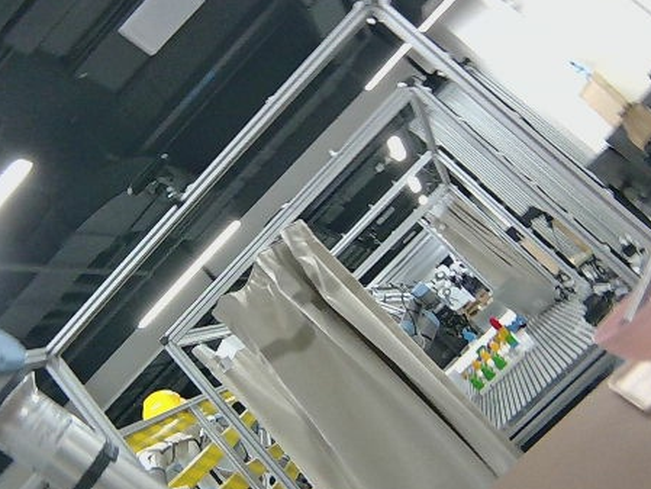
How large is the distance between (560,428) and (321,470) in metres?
1.189

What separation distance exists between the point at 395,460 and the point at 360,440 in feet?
0.412

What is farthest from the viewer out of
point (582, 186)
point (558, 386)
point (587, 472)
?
point (558, 386)

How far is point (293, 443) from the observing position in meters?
2.398

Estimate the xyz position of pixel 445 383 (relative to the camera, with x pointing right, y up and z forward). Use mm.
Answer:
(346, -403, 1997)

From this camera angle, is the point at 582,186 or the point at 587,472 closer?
the point at 587,472

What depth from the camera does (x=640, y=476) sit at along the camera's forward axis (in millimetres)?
878

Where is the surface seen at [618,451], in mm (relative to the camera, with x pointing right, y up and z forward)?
(420, -298, 1011)

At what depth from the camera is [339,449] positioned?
84.04 inches

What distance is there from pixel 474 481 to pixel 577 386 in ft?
1.268

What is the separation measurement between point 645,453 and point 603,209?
1.934ft

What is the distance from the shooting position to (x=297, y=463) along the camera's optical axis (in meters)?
2.383

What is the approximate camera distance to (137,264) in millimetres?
1627

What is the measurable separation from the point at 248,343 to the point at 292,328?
0.517 feet

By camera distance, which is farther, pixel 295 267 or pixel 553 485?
pixel 295 267

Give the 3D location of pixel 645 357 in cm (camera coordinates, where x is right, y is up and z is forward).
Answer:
(52.9, -18.7, 116.3)

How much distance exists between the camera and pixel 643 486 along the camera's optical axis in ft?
2.792

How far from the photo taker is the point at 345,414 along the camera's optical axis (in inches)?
85.00

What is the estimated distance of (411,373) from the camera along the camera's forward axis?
79.44 inches

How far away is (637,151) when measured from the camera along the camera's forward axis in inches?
92.65

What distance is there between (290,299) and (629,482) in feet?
4.385

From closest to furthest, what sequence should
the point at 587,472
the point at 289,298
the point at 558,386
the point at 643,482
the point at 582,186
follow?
the point at 643,482, the point at 587,472, the point at 582,186, the point at 558,386, the point at 289,298

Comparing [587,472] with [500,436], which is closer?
[587,472]
